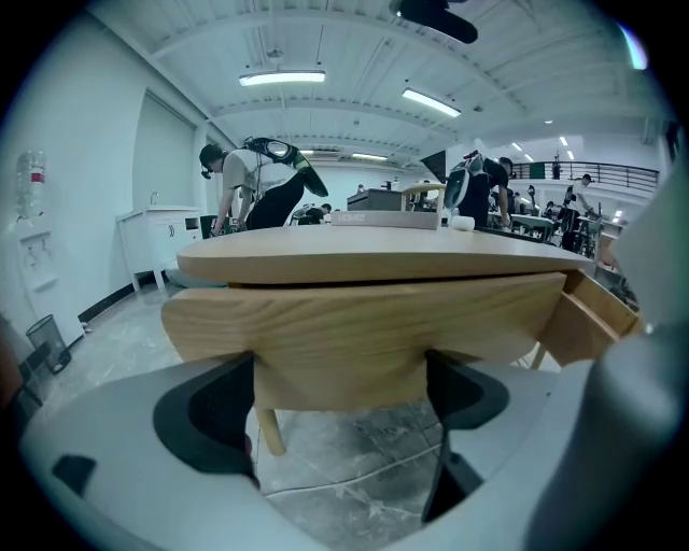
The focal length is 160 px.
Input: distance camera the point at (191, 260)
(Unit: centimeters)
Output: 8.2 centimeters.
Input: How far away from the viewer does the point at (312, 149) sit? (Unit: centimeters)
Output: 422.8 centimeters.
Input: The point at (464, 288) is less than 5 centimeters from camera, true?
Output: No.
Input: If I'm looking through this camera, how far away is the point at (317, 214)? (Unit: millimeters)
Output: 3010 millimeters.
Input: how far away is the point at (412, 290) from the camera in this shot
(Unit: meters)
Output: 0.074 meters.
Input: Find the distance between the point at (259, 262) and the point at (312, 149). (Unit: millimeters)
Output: 5750 millimeters.
